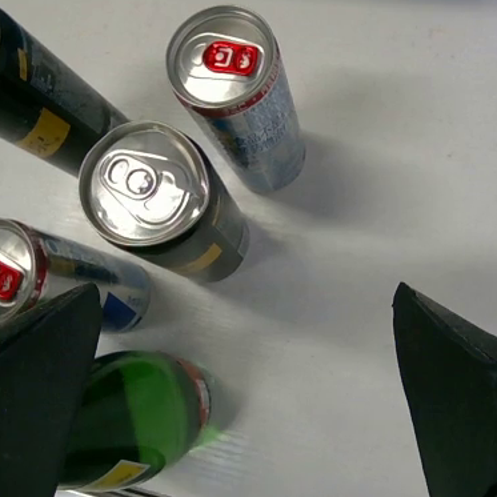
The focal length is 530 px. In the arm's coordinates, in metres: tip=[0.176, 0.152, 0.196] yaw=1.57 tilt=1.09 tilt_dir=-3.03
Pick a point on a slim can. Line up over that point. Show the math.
Slim can: at (223, 57)
Spot straight below the gripper: (319, 325)
Error right in the picture ≈ -0.026 m
Error up in the picture ≈ 0.113 m
Picture right, in the arm's axes = (cos(yaw), sin(yaw)) = (cos(1.57), sin(1.57)) = (0.001, 1.000)
Picture up, in the arm's axes = (-sin(yaw), cos(yaw)) = (-1.000, 0.001)
Move = error right × picture right + error up × picture up = -0.026 × (0.001, 1.000) + 0.113 × (-1.000, 0.001) = (-0.113, -0.026) m
New position = tip + move = (0.176, 0.152) + (-0.113, -0.026) = (0.063, 0.126) m
Length of the move = √((-0.113)² + (-0.026)²) = 0.116 m
Lined up before moving (within 0.02 m)? 0.116 ≥ 0.02, so no
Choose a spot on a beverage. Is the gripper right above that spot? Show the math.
Beverage: at (1, 265)
Spot straight below the gripper: (319, 325)
Error right in the picture ≈ -0.127 m
Error up in the picture ≈ 0.021 m
Picture right, in the arm's axes = (cos(yaw), sin(yaw)) = (cos(1.57), sin(1.57)) = (0.001, 1.000)
Picture up, in the arm's axes = (-sin(yaw), cos(yaw)) = (-1.000, 0.001)
Move = error right × picture right + error up × picture up = -0.127 × (0.001, 1.000) + 0.021 × (-1.000, 0.001) = (-0.021, -0.127) m
New position = tip + move = (0.176, 0.152) + (-0.021, -0.127) = (0.155, 0.025) m
Length of the move = √((-0.021)² + (-0.127)²) = 0.129 m
Lined up (within 0.02 m)? 0.129 ≥ 0.02, so no
